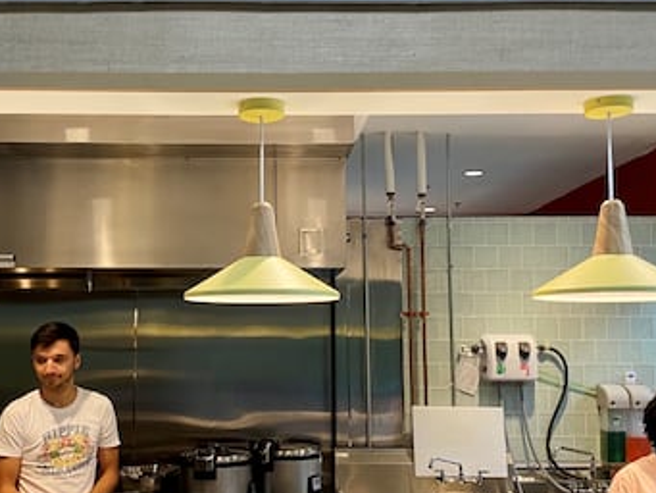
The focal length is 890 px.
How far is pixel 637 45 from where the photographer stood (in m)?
1.92

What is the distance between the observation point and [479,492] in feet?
14.6

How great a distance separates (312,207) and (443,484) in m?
1.59

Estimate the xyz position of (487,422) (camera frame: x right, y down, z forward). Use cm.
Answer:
(77, 85, 433)

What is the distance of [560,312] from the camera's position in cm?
492

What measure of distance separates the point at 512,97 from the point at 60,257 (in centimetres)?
255

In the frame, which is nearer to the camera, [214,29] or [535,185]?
[214,29]

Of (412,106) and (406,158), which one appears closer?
(412,106)

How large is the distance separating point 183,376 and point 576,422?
83.9 inches

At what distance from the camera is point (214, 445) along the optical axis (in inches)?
168

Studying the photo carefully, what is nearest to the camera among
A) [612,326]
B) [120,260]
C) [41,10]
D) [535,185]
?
[41,10]

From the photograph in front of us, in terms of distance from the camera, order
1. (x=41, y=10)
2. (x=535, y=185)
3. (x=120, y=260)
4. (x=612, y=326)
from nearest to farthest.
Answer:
(x=41, y=10) → (x=120, y=260) → (x=612, y=326) → (x=535, y=185)

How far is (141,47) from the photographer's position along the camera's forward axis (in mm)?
1833

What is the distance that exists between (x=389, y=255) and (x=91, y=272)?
1596 mm

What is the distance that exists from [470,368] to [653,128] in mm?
1630

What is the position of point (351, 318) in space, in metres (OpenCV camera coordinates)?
(0.12, 0.38, 4.69)

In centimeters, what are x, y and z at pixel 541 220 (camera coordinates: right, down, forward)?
(116, -14, 495)

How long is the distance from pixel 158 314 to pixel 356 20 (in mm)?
2899

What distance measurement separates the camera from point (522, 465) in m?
4.83

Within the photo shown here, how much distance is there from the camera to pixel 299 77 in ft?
6.08

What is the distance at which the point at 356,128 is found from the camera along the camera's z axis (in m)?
4.08

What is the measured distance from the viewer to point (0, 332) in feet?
14.4
